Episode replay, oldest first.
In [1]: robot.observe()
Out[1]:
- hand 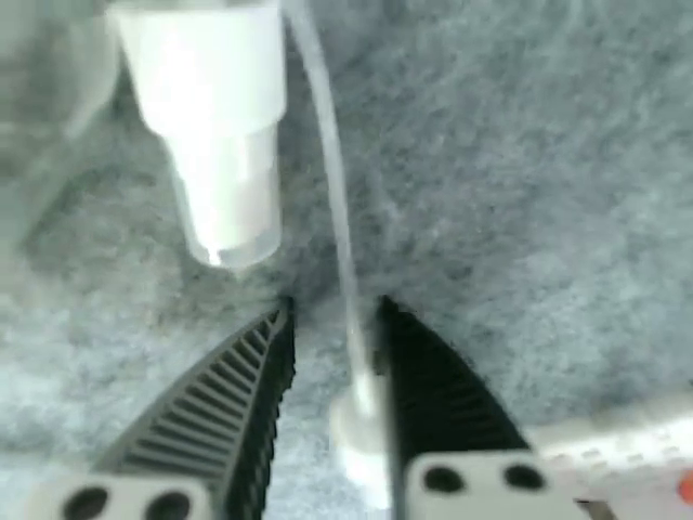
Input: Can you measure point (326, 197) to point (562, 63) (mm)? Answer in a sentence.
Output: From point (326, 197) to point (562, 63) it is 53 mm.
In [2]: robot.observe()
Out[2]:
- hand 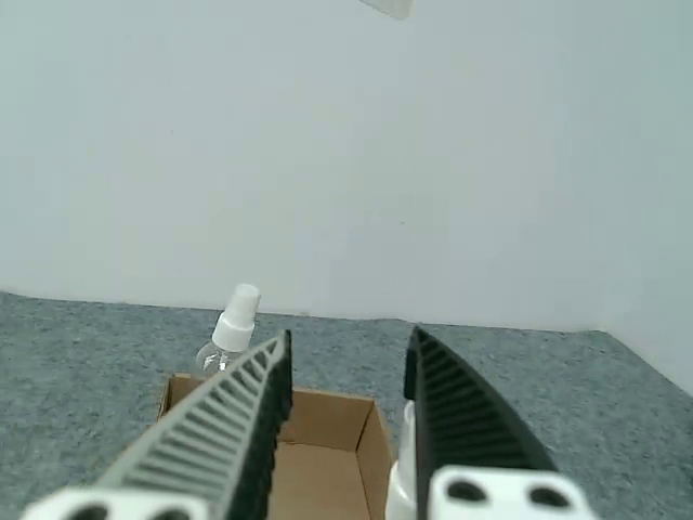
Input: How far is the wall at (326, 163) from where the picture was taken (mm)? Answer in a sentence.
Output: The estimated depth of the wall at (326, 163) from the camera is 573 mm.
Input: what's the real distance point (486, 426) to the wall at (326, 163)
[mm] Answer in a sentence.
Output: Measured point to point, point (486, 426) and the wall at (326, 163) are 508 mm apart.
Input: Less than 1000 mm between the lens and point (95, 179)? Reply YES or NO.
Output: YES
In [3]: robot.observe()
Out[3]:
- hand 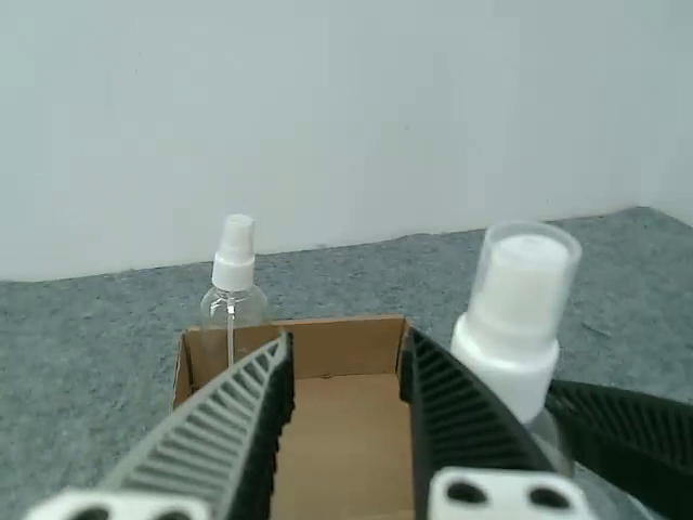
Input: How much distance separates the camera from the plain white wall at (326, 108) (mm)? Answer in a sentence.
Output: The plain white wall at (326, 108) has a depth from the camera of 569 mm.
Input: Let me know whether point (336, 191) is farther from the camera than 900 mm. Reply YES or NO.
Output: NO
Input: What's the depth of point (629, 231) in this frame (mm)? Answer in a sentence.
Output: The range from the camera to point (629, 231) is 739 mm.
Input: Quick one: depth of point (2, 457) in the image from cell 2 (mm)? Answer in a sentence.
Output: Point (2, 457) in the image from cell 2 lies at roughly 361 mm from the camera.
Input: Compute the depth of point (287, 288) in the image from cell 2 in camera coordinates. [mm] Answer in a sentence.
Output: Point (287, 288) in the image from cell 2 appears at a camera distance of 652 mm.
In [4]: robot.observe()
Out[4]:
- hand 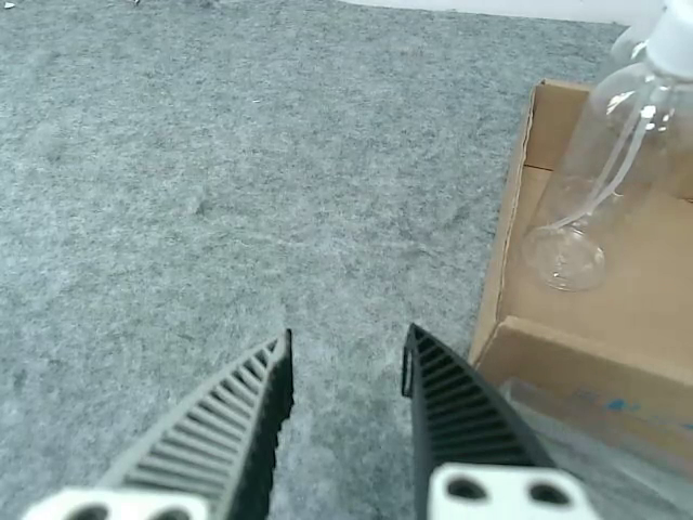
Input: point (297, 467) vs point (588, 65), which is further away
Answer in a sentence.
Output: Of point (297, 467) and point (588, 65), the more remote from the camera is point (588, 65).
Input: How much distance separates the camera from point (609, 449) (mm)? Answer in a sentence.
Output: The estimated depth of point (609, 449) from the camera is 205 mm.
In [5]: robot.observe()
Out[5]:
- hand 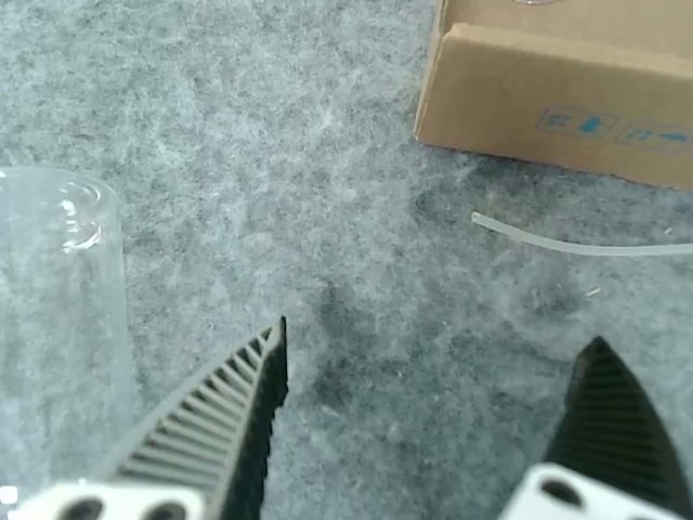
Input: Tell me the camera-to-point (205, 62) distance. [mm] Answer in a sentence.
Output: Point (205, 62) lies at roughly 168 mm from the camera.
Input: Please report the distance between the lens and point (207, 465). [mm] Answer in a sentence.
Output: Measured from the camera, point (207, 465) is 83 mm away.
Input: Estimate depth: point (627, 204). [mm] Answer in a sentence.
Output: In camera coordinates, point (627, 204) has a depth of 146 mm.
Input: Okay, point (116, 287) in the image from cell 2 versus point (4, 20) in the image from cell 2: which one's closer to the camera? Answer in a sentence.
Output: Comparing point (116, 287) in the image from cell 2 with point (4, 20) in the image from cell 2, the nearer to the camera is point (4, 20) in the image from cell 2.
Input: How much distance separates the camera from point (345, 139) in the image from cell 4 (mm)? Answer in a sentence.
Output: Relative to the camera, point (345, 139) in the image from cell 4 sits at a depth of 325 mm.
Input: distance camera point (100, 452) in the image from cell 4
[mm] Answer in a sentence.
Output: The camera is separated from point (100, 452) in the image from cell 4 by 208 mm.
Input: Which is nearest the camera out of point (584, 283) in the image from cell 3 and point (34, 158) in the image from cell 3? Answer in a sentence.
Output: In the depth comparison of point (584, 283) in the image from cell 3 and point (34, 158) in the image from cell 3, the closer one is point (34, 158) in the image from cell 3.
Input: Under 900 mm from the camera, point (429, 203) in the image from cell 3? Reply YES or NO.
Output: YES
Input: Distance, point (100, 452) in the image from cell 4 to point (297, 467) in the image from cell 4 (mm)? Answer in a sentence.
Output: The vector from point (100, 452) in the image from cell 4 to point (297, 467) in the image from cell 4 has a length of 84 mm.
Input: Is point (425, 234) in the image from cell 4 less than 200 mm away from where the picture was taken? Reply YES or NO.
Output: NO
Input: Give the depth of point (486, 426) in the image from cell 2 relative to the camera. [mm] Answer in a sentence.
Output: The distance from the camera to point (486, 426) in the image from cell 2 is 91 mm.
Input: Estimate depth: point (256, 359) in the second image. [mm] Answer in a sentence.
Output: From the lens, point (256, 359) in the second image is about 115 mm away.
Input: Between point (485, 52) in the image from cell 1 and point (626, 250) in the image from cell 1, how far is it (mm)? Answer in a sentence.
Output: The distance separating point (626, 250) in the image from cell 1 and point (485, 52) in the image from cell 1 is roughly 63 mm.
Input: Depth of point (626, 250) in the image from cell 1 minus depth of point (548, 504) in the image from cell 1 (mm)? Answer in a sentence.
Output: Taking point (548, 504) in the image from cell 1 as the reference, point (626, 250) in the image from cell 1 is farther away by 51 mm.
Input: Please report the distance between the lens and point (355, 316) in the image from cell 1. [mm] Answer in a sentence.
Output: The estimated depth of point (355, 316) in the image from cell 1 from the camera is 124 mm.
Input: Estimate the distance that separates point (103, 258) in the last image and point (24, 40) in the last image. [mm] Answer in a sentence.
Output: Point (24, 40) in the last image lies at a distance from point (103, 258) in the last image of about 89 mm.
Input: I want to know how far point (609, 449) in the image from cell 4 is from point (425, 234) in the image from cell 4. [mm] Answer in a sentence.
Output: Point (425, 234) in the image from cell 4 lies at a distance from point (609, 449) in the image from cell 4 of about 136 mm.
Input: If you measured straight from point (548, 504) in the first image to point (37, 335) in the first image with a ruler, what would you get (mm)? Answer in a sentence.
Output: As the crow flies, point (548, 504) in the first image to point (37, 335) in the first image is 116 mm.
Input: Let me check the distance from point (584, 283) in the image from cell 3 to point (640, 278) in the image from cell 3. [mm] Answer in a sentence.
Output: Measured point to point, point (584, 283) in the image from cell 3 and point (640, 278) in the image from cell 3 are 84 mm apart.
